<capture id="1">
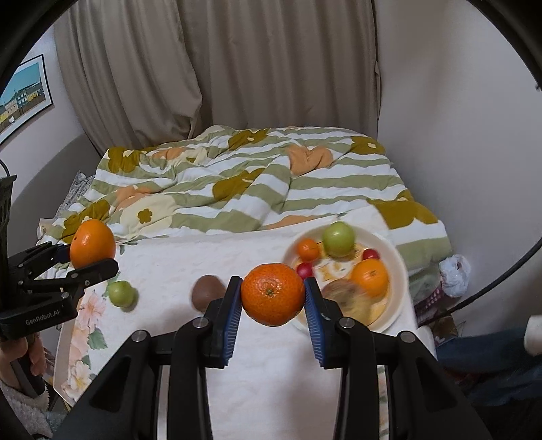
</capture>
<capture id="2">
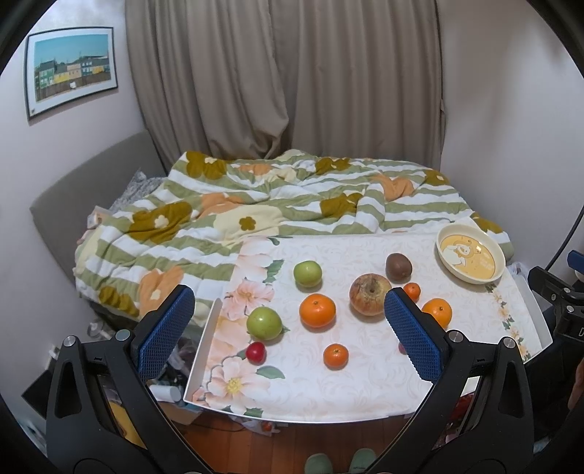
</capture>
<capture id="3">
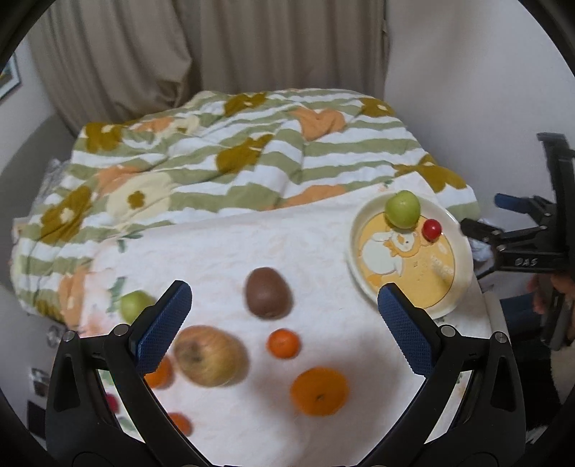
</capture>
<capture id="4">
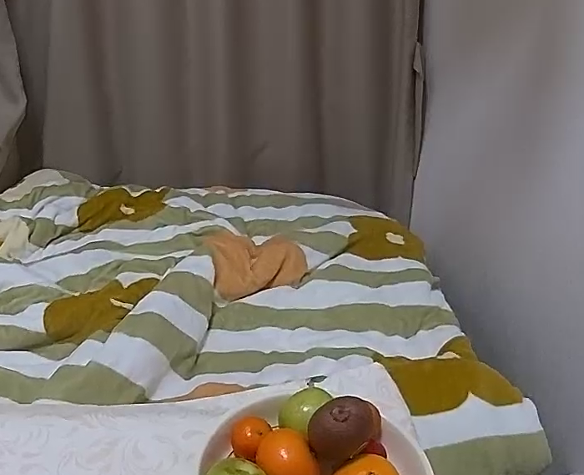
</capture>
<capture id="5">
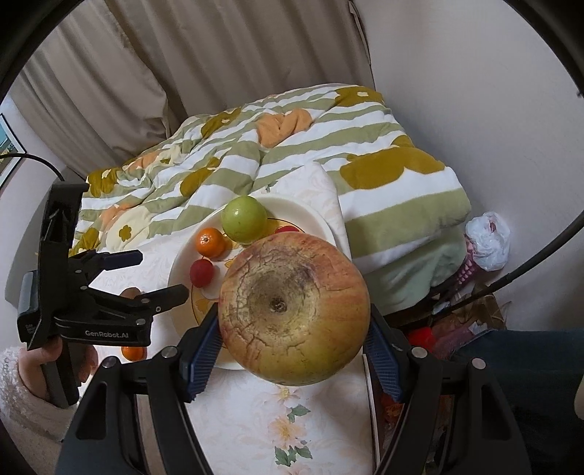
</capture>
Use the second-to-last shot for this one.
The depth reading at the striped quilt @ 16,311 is 32 inches.
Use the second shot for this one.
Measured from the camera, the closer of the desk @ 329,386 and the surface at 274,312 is the desk @ 329,386.
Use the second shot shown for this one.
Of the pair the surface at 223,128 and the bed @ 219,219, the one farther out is the surface at 223,128.
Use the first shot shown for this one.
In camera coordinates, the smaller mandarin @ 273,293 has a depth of 4 inches.
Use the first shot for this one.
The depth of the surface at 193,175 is 34 inches.
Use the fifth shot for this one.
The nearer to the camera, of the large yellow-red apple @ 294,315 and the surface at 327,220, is the large yellow-red apple @ 294,315.
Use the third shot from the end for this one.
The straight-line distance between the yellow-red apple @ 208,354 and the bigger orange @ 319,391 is 4 inches.
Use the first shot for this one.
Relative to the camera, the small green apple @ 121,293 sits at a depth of 11 inches.
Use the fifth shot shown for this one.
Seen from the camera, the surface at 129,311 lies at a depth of 5 inches.
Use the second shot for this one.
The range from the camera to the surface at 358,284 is 14 inches.
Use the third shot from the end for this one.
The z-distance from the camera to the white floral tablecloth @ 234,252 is 12 inches.
